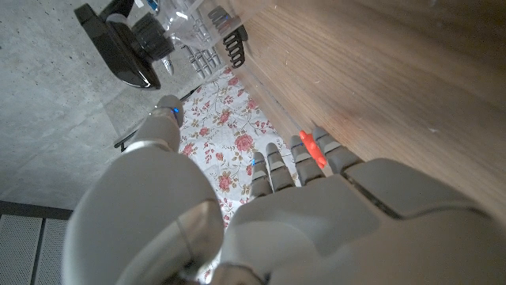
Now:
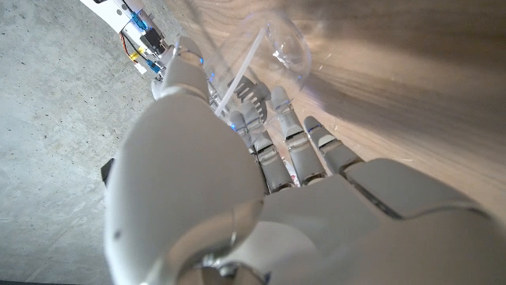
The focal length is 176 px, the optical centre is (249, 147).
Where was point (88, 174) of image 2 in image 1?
[56, 99]
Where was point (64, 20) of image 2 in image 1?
out of view
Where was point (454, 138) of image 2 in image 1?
[329, 60]
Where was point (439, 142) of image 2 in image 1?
[325, 64]
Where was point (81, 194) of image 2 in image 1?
[50, 119]
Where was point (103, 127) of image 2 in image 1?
[71, 48]
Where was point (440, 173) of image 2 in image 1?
[328, 88]
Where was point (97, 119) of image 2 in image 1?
[62, 37]
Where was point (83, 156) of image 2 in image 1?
[48, 77]
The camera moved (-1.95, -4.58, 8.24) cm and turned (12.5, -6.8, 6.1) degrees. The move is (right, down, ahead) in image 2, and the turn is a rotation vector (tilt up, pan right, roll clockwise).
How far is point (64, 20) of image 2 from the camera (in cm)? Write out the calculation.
Match in image 1: out of view, so can't triangulate
Estimated depth ≈ 60.8 cm
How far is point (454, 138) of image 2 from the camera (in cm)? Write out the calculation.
Match in image 1: (329, 60)
Lens distortion: small, but non-square pixels can throw off triangulation
Estimated depth ≈ 9.8 cm
